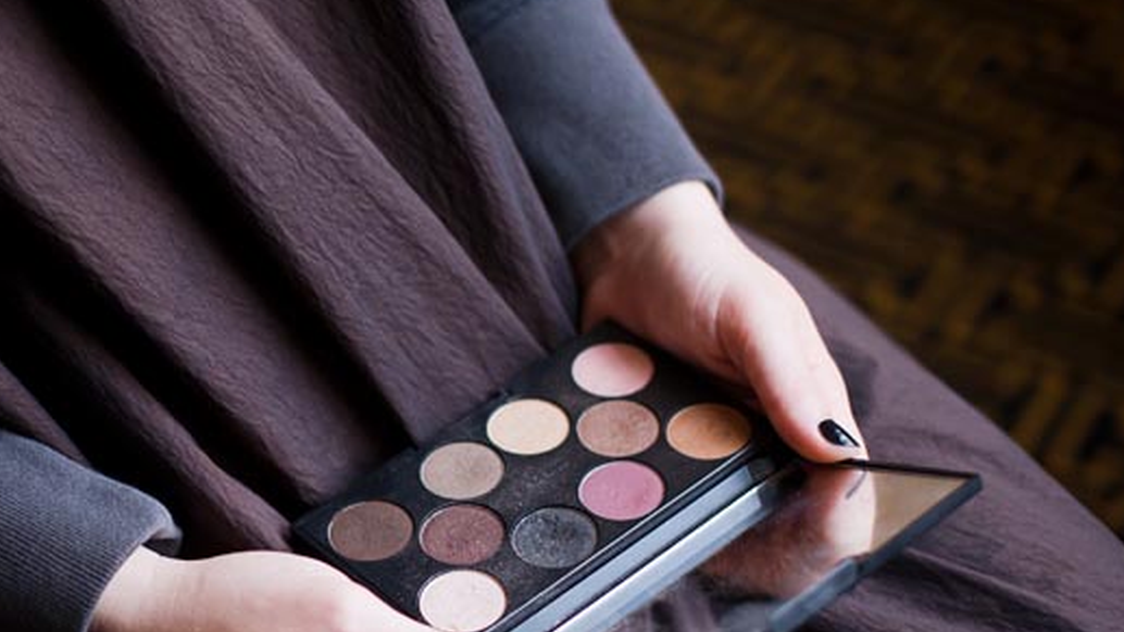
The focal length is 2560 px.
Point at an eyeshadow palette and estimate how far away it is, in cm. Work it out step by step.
Pixel: (620, 533)
Endpoints: (294, 526), (972, 487)
Size in the image = √((972 - 294)² + (526 - 487)²) = 679 px
True size ≈ 17.5 cm
Distance = focal length × true size / size in the image = 2560 × 17.5 / 679 = 66.0 cm
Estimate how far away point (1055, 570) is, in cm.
69.2
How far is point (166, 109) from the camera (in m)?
0.650
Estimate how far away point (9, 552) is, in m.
0.651
